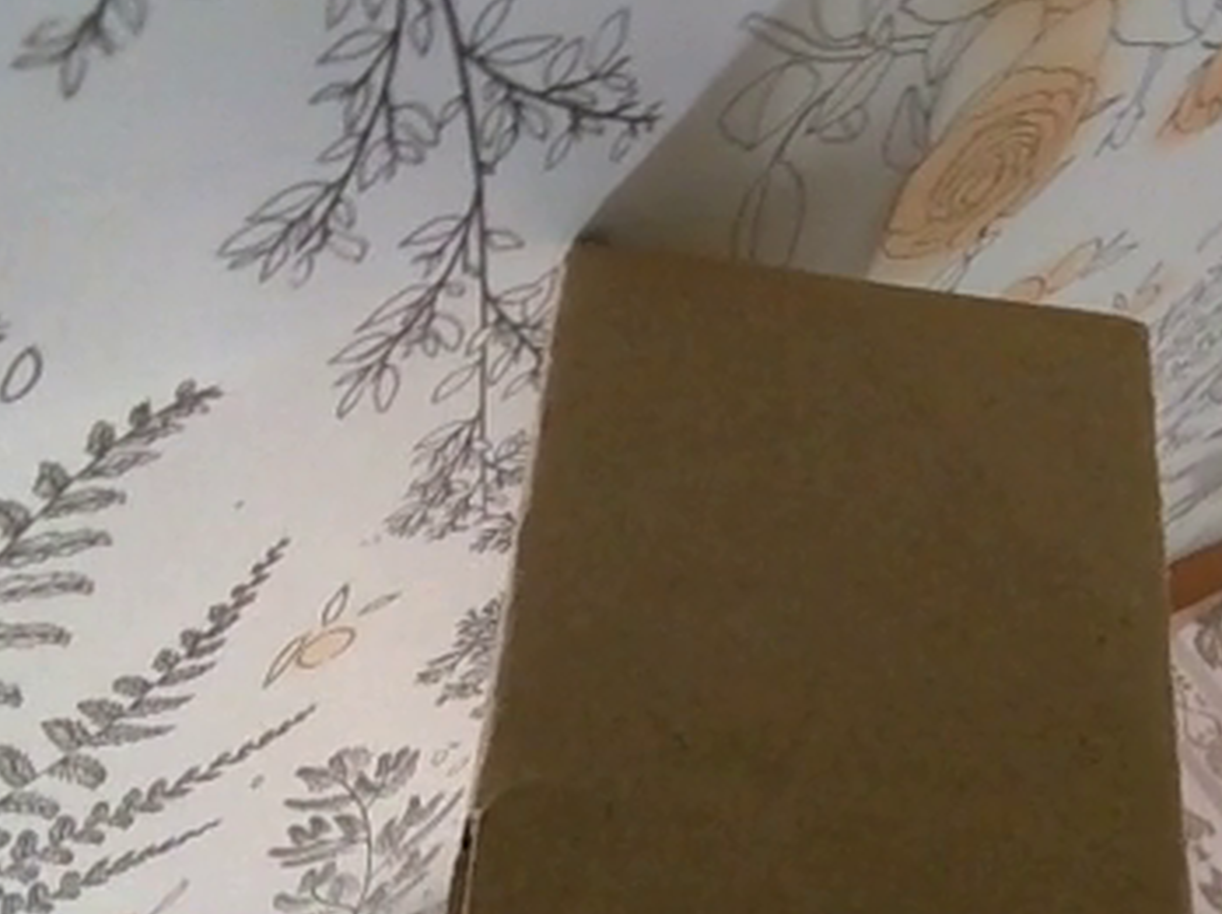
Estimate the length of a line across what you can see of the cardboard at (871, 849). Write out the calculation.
True size ≈ 5.2 cm
Opposite edges: (467, 849), (1178, 849)
Size in pixels = 1178 − 467 = 711 px
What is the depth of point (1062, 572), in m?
0.107
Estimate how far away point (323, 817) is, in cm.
20.9
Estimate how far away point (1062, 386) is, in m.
0.113
